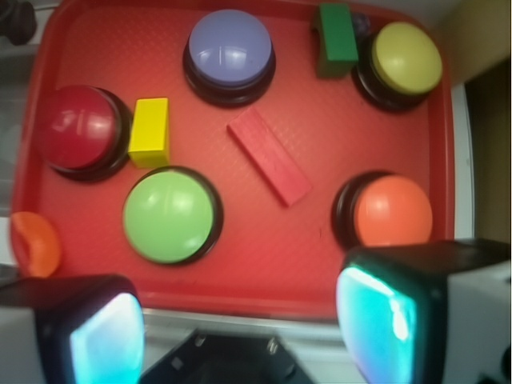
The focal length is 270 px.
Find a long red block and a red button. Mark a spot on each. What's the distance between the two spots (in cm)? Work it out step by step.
Long red block: pixel (250, 130), depth ≈ 23.1 cm
Red button: pixel (77, 126), depth ≈ 20.7 cm
Offset across the image ≈ 14.0 cm
Depth offset = 23.1 - 20.7 = 2.4 cm
Total distance = √(offset across the image² + depth offset²) = √(14.0² + 2.4²) = 14.2 cm
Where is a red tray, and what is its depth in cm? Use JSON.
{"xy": [273, 266], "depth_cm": 23.8}
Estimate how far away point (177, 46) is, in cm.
25.2
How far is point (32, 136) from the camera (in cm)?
22.5
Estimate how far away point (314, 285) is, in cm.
23.9
